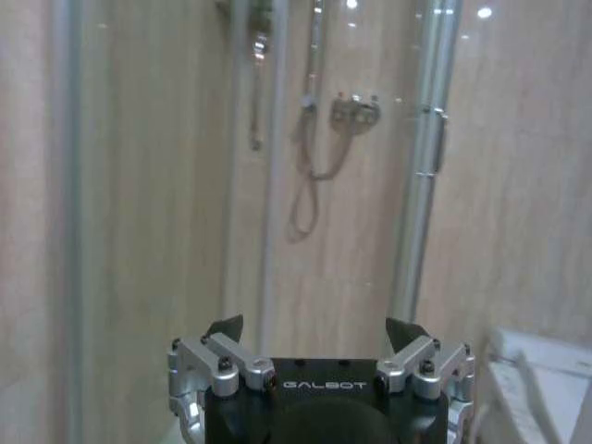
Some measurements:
the spot at pixel (520, 192) z distance from camera (meters):
1.222
more distant: the spot at pixel (92, 75) or the spot at pixel (462, 37):
spot at pixel (462, 37)
depth to the spot at pixel (497, 373) (meters):
1.054
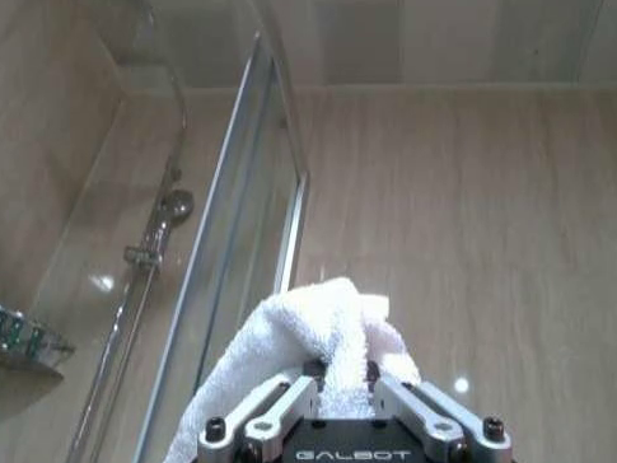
the spot at pixel (513, 383) z distance from camera (meters):
1.055
more distant: the spot at pixel (526, 417) or the spot at pixel (616, 121):
spot at pixel (616, 121)
depth to the spot at pixel (447, 363) (meters):
1.103
